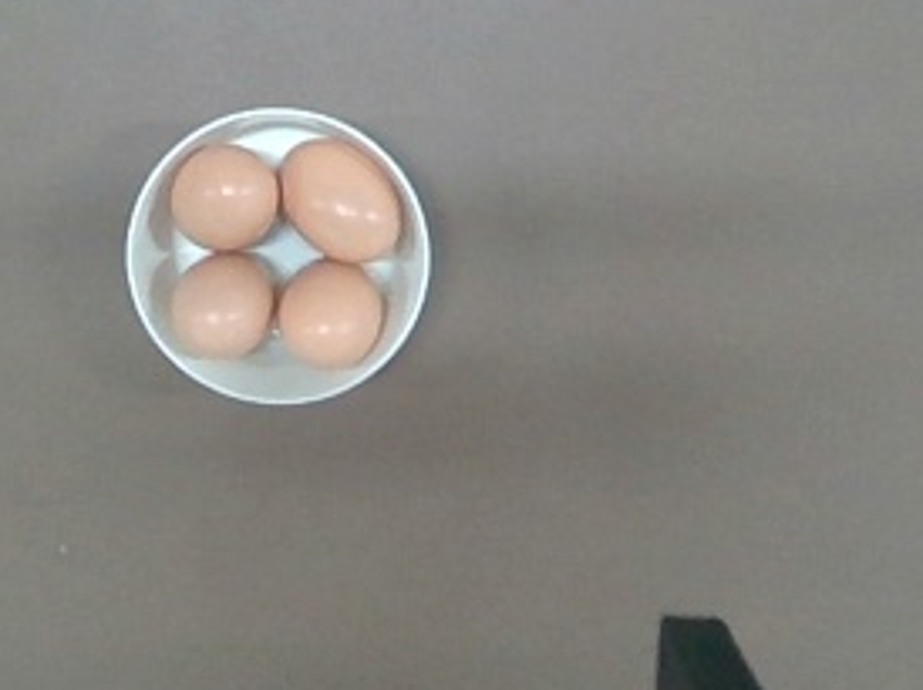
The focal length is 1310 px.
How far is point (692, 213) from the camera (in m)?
0.556
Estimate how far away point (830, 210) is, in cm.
55.6
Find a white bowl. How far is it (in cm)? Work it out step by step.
Pixel: (271, 371)
Opposite edges: (126, 255), (429, 255)
Span in the image = 429 - 126 = 303 px
Physical span ≈ 12.0 cm
Depth = focal length * physical span / span in the image = 1310 * 12.0 / 303 = 51.9 cm
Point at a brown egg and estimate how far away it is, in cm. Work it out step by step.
Pixel: (338, 193)
Opposite edges: (292, 152), (389, 249)
Span in the image = sqrt((389 - 292)^2 + (249 - 152)^2) = 137 px
Physical span ≈ 5.5 cm
Depth = focal length * physical span / span in the image = 1310 * 5.5 / 137 = 52.6 cm
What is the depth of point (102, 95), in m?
0.548
